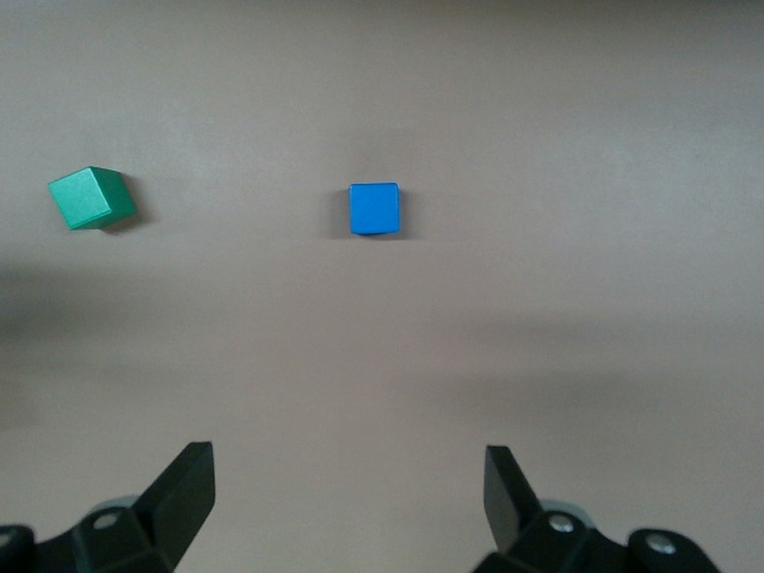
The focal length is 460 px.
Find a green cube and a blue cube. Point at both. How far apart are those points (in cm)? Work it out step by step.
Green cube: pixel (91, 198), depth ≈ 45.5 cm
Blue cube: pixel (373, 208), depth ≈ 46.5 cm
Difference in the image plane ≈ 28.0 cm
Depth difference = 46.5 − 45.5 = 1.0 cm
Distance = √(difference in the image plane² + depth difference²) = √(28.0² + 1.0²) = 28.0 cm
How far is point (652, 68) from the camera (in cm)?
50.2
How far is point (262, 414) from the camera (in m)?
0.546
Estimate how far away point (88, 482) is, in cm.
55.2
